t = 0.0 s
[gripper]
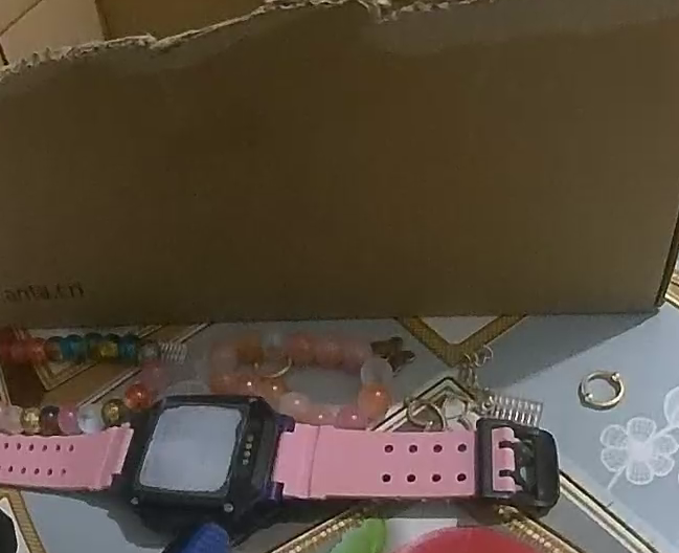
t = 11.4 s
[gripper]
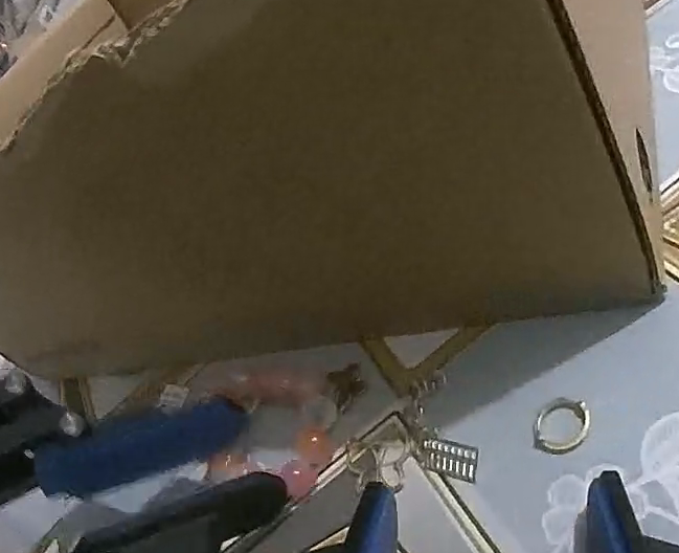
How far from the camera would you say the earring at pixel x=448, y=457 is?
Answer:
About 14.7 centimeters.
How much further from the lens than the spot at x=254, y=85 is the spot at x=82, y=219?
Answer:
The spot at x=82, y=219 sits 5.2 centimeters further back.
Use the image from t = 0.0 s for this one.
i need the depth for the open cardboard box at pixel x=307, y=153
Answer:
Estimated at 17.2 centimeters.
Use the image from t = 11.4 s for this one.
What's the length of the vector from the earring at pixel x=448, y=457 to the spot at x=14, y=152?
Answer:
Roughly 13.5 centimeters.
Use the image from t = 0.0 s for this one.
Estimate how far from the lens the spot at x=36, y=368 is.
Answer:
Maybe 23.5 centimeters.
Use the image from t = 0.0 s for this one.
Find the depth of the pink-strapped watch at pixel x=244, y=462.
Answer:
Its depth is about 17.0 centimeters.
